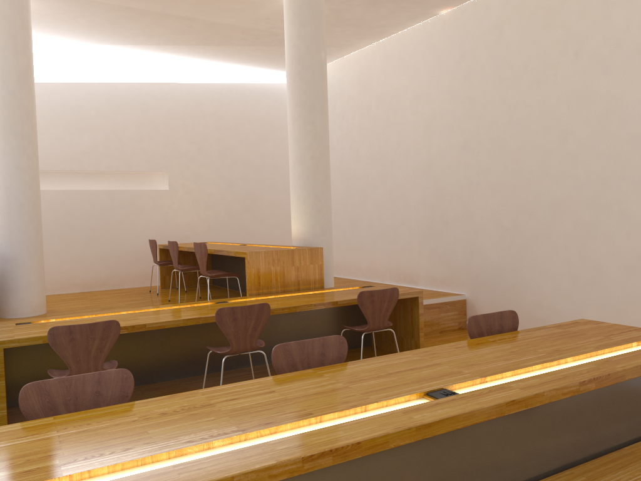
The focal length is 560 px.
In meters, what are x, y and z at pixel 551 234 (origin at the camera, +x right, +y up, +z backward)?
(2.11, 0.05, -5.07)

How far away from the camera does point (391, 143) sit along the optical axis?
7.08 meters

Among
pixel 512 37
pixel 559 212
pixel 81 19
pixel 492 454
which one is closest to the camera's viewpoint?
pixel 492 454

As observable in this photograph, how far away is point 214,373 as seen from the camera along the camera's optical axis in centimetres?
459

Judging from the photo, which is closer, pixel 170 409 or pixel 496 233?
pixel 170 409

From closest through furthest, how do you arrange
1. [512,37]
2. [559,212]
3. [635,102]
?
1. [635,102]
2. [559,212]
3. [512,37]

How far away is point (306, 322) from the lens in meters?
5.03

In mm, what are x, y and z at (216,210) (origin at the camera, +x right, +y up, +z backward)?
(-1577, 462, -8451)

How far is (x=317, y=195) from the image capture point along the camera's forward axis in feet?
18.4

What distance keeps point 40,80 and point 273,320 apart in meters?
5.00

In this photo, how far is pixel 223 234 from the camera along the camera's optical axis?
851 cm

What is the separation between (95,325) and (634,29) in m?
4.46

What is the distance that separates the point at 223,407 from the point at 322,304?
2391 millimetres

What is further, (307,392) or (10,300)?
(10,300)

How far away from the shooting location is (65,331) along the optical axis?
123 inches

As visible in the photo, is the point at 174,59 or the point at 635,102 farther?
the point at 174,59

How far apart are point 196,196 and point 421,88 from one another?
370cm

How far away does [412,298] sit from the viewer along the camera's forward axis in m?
4.82

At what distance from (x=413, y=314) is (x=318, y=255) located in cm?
102

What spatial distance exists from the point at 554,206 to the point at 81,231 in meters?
5.91

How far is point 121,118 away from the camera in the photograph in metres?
7.75

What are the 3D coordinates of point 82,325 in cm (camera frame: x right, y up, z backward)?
(-135, -48, -315)

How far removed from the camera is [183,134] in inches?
322
